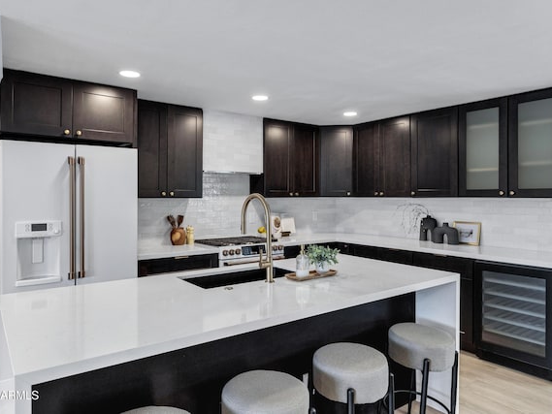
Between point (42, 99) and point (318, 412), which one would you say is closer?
point (318, 412)

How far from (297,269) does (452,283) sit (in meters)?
1.00

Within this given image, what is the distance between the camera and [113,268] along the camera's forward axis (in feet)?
10.8

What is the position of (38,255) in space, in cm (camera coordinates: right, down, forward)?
(-175, 36, 297)

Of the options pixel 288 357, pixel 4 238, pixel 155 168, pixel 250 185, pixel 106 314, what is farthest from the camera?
pixel 250 185

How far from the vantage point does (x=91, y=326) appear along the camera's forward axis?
5.05ft

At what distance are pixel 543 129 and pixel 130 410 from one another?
3783 mm

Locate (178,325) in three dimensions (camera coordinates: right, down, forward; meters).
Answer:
(-0.37, 0.45, 1.54)

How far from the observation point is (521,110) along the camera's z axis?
360 cm

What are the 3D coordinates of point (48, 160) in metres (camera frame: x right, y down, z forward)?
(-1.68, -0.34, 2.97)

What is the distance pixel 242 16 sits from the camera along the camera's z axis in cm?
213

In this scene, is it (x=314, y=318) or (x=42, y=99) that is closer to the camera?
(x=314, y=318)

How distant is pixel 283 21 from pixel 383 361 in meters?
1.82

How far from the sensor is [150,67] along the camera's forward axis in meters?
2.96

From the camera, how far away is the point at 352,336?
7.80 ft

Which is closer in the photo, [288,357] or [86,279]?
[288,357]

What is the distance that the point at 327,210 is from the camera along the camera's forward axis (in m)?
5.79

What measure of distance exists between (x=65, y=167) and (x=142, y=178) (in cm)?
91

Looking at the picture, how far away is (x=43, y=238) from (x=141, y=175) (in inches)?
44.6

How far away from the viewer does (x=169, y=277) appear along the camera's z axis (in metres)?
2.40

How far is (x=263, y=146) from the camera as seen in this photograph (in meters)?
4.74

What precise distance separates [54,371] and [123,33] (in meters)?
1.90

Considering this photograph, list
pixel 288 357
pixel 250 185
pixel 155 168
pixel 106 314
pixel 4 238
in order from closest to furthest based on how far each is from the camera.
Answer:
pixel 106 314 < pixel 288 357 < pixel 4 238 < pixel 155 168 < pixel 250 185
